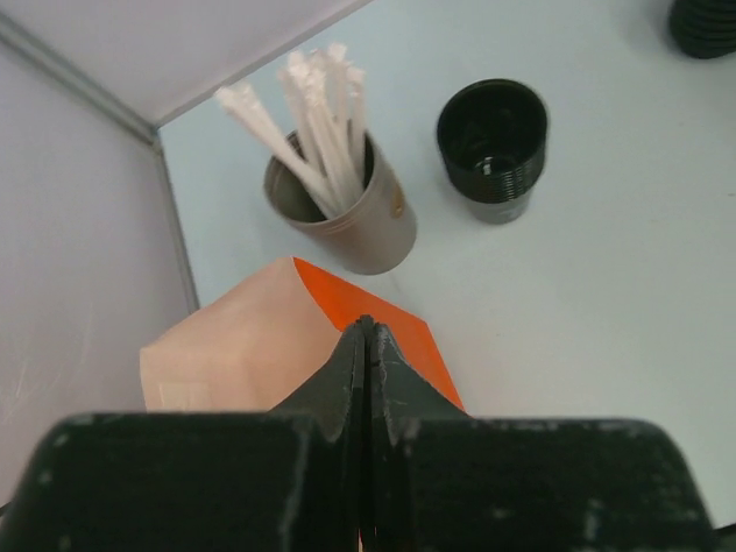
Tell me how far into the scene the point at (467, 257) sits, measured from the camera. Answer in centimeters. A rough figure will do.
49
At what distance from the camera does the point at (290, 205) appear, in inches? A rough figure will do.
17
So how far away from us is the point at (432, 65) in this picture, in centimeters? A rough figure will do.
57
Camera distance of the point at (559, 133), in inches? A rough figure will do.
19
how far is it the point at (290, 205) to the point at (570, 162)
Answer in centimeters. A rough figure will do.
30
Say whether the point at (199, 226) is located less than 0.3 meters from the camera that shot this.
no
